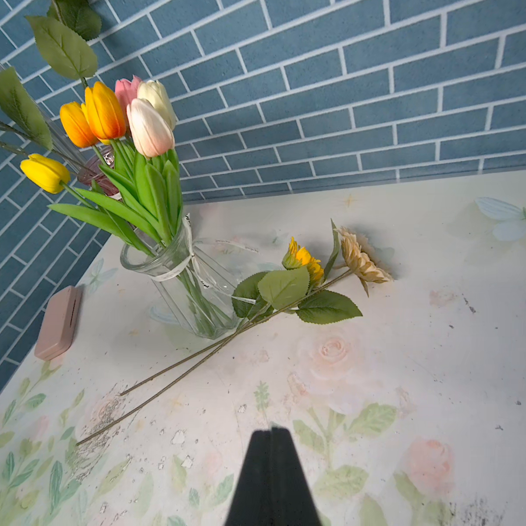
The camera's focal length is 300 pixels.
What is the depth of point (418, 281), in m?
0.410
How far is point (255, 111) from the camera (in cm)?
53.2
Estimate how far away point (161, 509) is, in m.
0.372
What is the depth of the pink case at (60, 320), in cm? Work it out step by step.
Actual size ≈ 15.8 cm
Edges: (49, 360), (71, 286)
Size in the image = sqrt((71 - 49)^2 + (360 - 286)^2) = 77 px
Depth = focal length * actual size / size in the image = 300 * 15.8 / 77 = 61.6 cm
